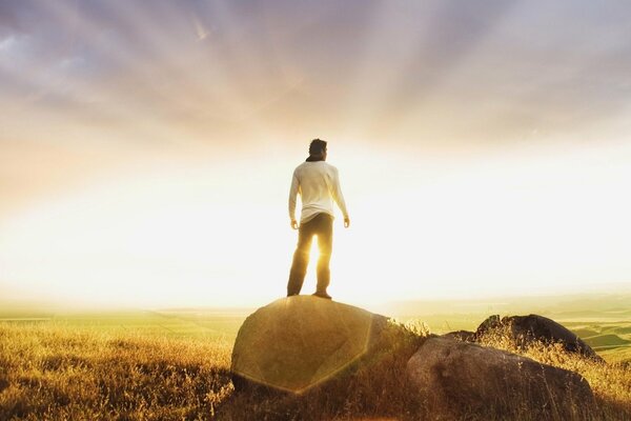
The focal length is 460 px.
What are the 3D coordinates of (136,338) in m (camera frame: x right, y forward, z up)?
(-4.61, 11.91, -3.29)

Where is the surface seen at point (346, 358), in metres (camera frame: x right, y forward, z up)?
(0.53, 7.93, -2.53)

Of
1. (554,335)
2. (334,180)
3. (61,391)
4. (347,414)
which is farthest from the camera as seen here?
(554,335)

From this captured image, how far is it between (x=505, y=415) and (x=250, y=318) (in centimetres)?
457

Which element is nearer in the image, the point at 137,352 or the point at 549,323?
the point at 137,352

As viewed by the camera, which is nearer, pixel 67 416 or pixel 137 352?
pixel 67 416

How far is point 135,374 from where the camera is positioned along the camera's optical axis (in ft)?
27.2

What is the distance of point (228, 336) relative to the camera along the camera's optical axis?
15391 millimetres

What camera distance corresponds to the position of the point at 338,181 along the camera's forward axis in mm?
9148

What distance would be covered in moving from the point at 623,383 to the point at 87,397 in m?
11.0

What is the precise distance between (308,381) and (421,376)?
183 centimetres

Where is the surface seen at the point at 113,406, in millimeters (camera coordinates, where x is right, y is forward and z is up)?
(-3014, 6895, -2920)

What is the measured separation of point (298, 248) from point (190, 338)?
21.4ft

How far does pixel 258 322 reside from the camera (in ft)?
27.8

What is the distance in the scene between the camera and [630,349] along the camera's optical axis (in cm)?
4797

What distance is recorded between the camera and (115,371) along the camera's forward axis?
849 centimetres

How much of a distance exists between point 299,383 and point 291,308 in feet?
4.25

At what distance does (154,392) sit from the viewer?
7496 mm

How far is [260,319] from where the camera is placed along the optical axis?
27.9 feet

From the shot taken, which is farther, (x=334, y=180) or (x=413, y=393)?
(x=334, y=180)

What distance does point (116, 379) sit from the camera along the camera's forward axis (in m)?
8.05

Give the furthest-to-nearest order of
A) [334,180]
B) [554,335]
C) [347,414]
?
[554,335] > [334,180] > [347,414]

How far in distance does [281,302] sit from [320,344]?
108 centimetres
